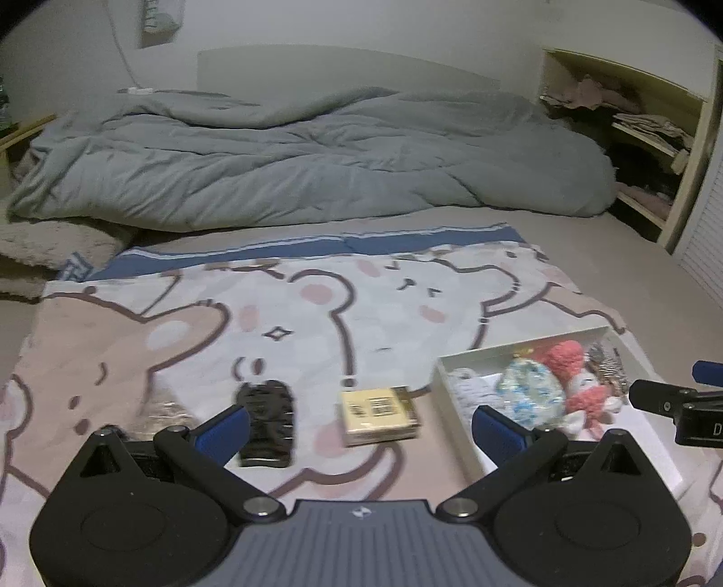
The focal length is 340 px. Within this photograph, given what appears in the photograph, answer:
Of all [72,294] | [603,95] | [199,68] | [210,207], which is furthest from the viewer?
[603,95]

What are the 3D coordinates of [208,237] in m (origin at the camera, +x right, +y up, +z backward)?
(-0.310, 0.187, -0.616)

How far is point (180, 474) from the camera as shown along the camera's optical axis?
0.072 metres

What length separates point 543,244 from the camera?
71.2 centimetres

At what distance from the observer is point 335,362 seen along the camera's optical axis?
397 millimetres

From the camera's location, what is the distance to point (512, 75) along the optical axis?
104.0 centimetres

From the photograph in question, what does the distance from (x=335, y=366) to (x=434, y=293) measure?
21.7 centimetres

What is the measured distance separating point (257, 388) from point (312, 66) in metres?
1.087

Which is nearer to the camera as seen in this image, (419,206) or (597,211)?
(419,206)

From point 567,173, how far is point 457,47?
2.162 ft

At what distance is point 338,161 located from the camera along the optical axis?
703 millimetres

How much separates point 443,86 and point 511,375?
118.8 centimetres

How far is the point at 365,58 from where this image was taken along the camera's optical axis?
2.915ft

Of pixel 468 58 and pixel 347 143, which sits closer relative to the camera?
pixel 347 143

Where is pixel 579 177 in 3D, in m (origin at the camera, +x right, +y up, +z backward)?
(0.734, 0.511, -0.869)

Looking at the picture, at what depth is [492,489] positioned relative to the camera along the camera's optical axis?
0.214ft

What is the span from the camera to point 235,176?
61.9 cm

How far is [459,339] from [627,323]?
41.6 cm

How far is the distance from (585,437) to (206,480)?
416 millimetres

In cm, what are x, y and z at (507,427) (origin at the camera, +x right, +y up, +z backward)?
(5.1, -3.4, -10.7)

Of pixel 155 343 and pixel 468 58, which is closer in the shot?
pixel 155 343

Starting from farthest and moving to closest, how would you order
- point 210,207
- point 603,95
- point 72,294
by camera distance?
point 603,95 > point 210,207 > point 72,294

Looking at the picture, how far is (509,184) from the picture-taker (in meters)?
0.804
